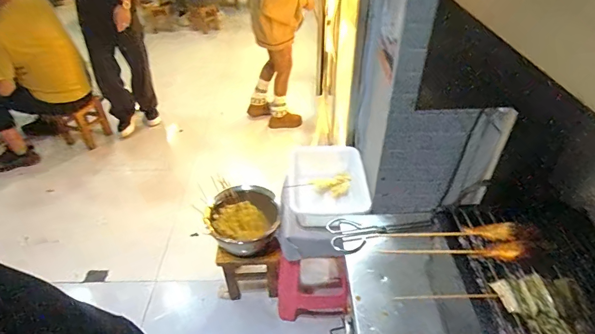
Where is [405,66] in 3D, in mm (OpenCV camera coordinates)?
(290, -271, 999)

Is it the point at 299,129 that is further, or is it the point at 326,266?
the point at 299,129

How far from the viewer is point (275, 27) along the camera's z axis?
231.3 centimetres

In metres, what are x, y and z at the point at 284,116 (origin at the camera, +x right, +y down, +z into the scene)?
(-0.095, -0.380, 2.780)

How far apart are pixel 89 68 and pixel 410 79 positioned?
5.967 feet

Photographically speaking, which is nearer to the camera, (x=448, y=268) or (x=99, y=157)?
(x=448, y=268)

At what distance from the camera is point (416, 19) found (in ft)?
3.053

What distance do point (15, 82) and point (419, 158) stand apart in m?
2.366

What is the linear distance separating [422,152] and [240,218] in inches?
29.81

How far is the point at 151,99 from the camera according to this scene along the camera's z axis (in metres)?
2.650

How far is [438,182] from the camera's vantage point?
1.161 metres

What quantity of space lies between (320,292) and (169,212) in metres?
1.052

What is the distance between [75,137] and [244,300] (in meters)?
1.661

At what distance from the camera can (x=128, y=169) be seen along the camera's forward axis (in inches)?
92.09

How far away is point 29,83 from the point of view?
87.01 inches

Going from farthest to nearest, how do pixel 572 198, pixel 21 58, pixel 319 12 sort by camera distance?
pixel 319 12 → pixel 21 58 → pixel 572 198

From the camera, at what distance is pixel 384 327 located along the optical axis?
73.1 centimetres

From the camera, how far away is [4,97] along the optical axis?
226.2 centimetres

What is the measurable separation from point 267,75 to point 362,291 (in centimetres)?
209.2

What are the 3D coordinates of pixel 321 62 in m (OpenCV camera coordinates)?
(0.179, -0.768, 2.741)

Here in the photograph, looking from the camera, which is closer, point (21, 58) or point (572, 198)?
point (572, 198)

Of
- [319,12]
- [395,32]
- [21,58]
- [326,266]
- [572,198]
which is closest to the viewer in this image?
[572,198]

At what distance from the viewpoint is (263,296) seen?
164.1 cm
